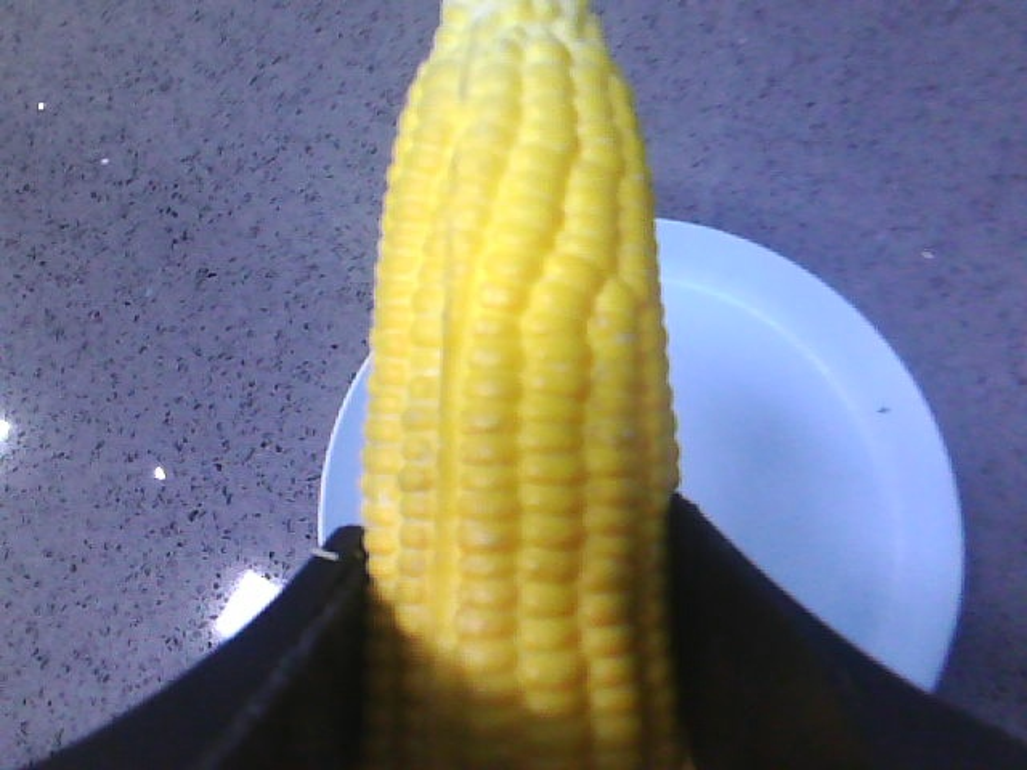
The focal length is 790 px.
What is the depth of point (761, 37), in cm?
30.7
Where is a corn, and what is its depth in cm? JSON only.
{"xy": [519, 482], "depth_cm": 9.6}
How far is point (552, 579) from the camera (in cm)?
9.2
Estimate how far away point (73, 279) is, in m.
0.312
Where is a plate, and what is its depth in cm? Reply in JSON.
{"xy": [814, 457], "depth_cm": 24.9}
